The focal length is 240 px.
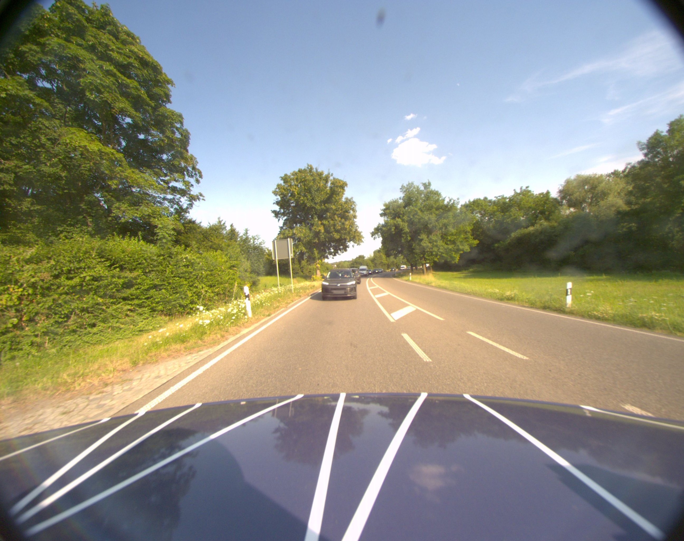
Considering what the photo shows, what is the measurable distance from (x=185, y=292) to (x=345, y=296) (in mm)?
6738

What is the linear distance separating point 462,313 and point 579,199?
54.9m

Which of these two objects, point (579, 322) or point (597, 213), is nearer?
point (579, 322)

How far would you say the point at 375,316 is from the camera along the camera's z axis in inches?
336

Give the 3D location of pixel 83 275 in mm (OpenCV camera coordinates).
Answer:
(-6434, 67, 5952)

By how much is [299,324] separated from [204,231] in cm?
1893

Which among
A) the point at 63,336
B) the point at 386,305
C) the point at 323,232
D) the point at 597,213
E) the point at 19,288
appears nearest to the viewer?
the point at 19,288

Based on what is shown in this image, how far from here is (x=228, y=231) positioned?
20.3 meters

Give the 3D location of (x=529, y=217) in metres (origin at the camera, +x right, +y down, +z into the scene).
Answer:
(40.58, -12.15, 52.39)

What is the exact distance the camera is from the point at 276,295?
42.4 feet

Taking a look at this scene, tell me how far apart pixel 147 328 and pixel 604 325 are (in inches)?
517

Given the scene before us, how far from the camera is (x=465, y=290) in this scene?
1585 centimetres

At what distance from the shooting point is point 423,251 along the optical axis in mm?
40822

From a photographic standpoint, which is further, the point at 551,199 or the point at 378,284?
the point at 551,199

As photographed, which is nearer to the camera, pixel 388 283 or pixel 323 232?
pixel 388 283

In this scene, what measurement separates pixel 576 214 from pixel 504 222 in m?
17.3

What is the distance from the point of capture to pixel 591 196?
44152 millimetres

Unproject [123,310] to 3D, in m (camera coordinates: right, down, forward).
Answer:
(-6.14, 1.03, 6.70)

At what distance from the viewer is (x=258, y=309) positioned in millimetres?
9500

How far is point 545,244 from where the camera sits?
1496 inches

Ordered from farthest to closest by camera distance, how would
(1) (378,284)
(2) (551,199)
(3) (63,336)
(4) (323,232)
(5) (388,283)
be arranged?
1. (2) (551,199)
2. (4) (323,232)
3. (5) (388,283)
4. (1) (378,284)
5. (3) (63,336)

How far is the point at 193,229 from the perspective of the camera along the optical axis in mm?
20796

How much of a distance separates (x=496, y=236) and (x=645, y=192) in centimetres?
3585
